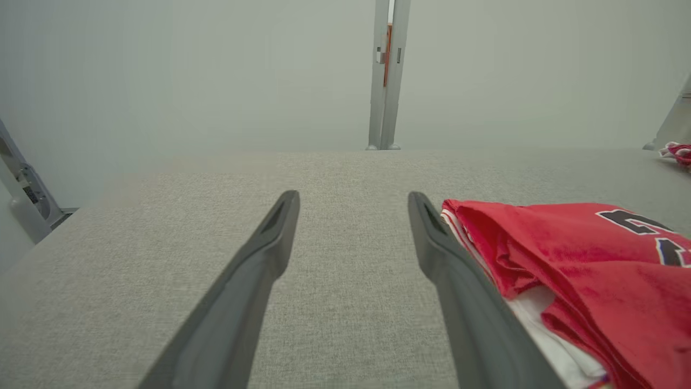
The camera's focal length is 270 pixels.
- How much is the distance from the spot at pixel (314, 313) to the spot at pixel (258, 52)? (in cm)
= 62.5
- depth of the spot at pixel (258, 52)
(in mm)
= 623
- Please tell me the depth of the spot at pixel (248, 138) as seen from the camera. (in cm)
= 73.2
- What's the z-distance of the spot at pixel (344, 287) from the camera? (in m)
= 0.214
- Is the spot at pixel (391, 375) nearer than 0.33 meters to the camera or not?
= Yes.
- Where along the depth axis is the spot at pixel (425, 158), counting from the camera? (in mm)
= 421
